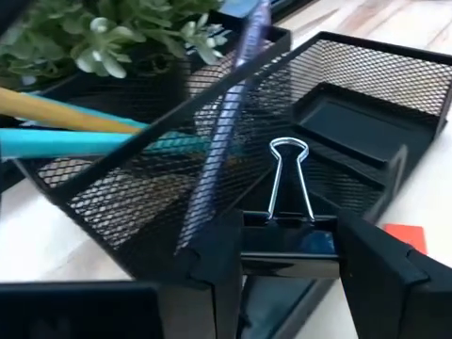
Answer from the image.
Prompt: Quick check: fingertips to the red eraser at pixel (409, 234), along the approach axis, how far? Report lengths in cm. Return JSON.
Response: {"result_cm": 4.6}

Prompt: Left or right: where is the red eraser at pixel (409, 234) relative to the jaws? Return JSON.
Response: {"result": "right"}

